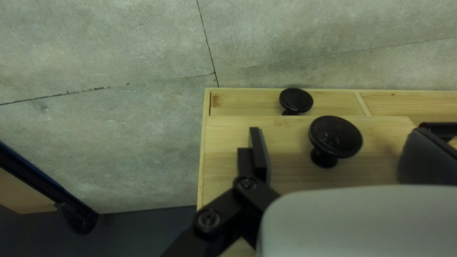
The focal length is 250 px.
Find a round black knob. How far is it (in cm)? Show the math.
Pixel: (295, 99)
Edge pixels: (279, 101), (313, 101)
Size in the image = 313 - 279 = 34 px
Actual size ≈ 3.1 cm
Distance from the camera = focal length · actual size / size in the image = 250 · 3.1 / 34 = 22.8 cm
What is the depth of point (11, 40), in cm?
23.3
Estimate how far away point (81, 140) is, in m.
0.344
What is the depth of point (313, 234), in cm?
6.9
